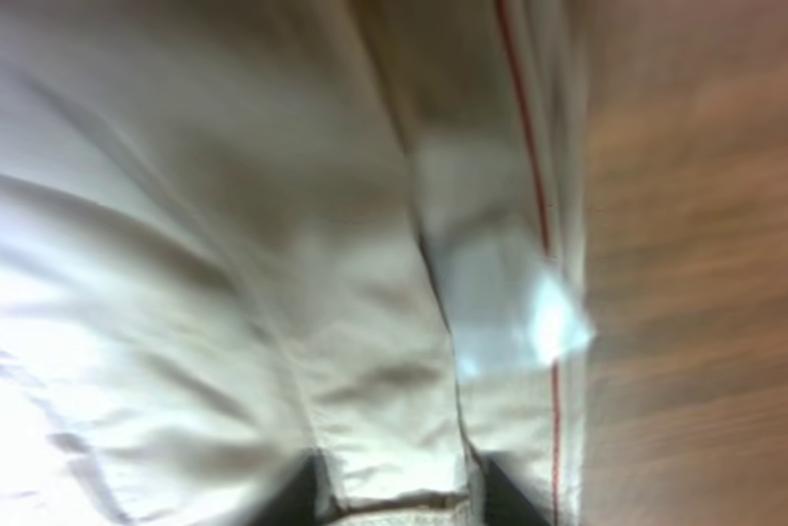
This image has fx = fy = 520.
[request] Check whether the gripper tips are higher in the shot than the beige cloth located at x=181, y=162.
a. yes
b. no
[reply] b
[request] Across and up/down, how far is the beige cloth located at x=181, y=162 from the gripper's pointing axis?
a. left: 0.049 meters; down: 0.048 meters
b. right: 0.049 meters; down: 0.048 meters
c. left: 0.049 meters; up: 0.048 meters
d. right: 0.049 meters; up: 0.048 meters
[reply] c
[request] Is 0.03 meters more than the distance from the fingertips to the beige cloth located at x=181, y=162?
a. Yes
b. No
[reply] b
